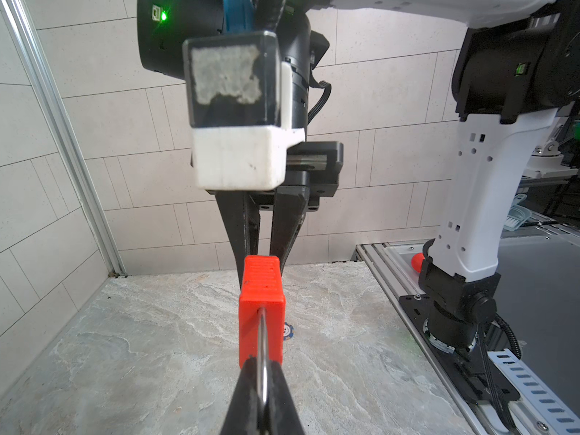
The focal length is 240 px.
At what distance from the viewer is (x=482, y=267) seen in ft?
1.197

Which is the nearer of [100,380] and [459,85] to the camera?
[459,85]

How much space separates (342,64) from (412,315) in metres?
0.509

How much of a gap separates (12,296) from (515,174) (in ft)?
2.646

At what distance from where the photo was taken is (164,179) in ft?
1.997

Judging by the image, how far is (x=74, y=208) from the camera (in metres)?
0.548

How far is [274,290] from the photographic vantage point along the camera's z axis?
112 millimetres

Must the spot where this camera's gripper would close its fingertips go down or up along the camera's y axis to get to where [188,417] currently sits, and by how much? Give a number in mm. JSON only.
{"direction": "down", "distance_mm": 224}

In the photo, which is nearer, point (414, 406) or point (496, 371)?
point (414, 406)

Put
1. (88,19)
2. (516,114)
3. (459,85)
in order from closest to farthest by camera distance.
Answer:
(516,114) → (459,85) → (88,19)

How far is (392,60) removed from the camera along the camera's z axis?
581 mm

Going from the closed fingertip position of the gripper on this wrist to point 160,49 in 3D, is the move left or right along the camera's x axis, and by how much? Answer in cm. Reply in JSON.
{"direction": "left", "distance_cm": 7.1}

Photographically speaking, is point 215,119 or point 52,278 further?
point 52,278

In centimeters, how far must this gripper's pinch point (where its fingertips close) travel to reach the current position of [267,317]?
2.1

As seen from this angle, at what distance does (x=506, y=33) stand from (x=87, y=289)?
0.871 meters

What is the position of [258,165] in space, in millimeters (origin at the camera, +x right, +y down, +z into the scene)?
(-12, -16, 83)

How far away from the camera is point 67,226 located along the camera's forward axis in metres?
0.523

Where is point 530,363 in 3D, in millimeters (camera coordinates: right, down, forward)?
(369, 213, 426)

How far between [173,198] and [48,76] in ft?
1.177

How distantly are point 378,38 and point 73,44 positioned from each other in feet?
2.137

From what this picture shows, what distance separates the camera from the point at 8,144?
15.91 inches

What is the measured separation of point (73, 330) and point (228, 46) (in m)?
0.661

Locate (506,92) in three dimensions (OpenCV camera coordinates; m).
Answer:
(0.208, -0.113, 0.278)

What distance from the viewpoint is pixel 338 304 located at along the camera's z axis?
1.770ft

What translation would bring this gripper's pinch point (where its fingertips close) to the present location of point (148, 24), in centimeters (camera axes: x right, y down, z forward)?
(-7.4, -16.8, 5.6)

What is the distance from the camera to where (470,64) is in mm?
303

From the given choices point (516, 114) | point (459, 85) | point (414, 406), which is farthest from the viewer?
point (414, 406)
